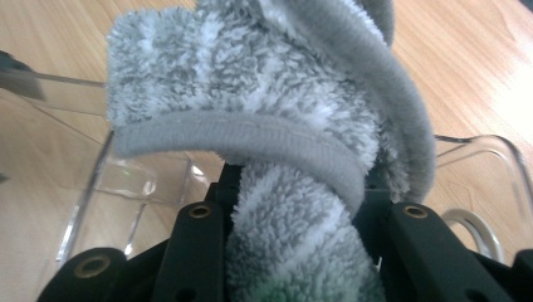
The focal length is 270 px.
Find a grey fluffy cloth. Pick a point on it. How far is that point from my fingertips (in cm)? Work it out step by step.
Where the fingertips would meet: at (287, 166), depth ≈ 11.2 cm
Grey fluffy cloth: at (263, 81), depth ≈ 6.8 cm
Ahead = object depth - fingertip depth = 6.8 - 11.2 = -4.4 cm
Right of the fingertips ≈ -0.9 cm
Down from the fingertips ≈ -2.4 cm
Distance = √(ahead² + right² + down²) = √((-4.4)² + (-0.9)² + (-2.4)²) = 5.1 cm
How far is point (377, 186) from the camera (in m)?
0.08
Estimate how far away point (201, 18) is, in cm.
6.9
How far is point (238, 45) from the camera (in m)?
0.07
